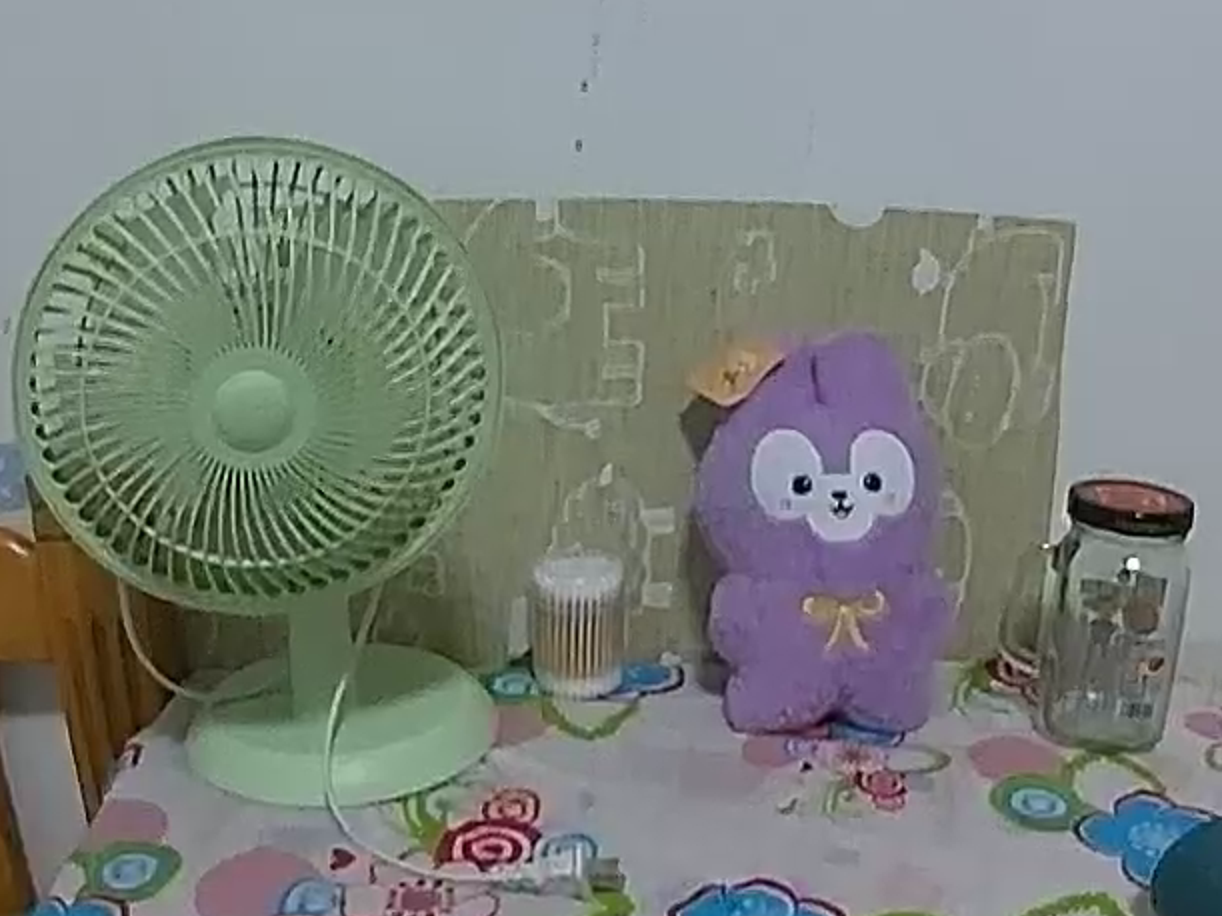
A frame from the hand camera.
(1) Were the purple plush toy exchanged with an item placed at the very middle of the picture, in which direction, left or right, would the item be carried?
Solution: right
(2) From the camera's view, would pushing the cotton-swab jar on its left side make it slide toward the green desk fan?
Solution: no
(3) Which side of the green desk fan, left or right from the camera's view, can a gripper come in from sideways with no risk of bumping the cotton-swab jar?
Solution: left
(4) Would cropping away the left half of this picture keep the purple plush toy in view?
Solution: yes
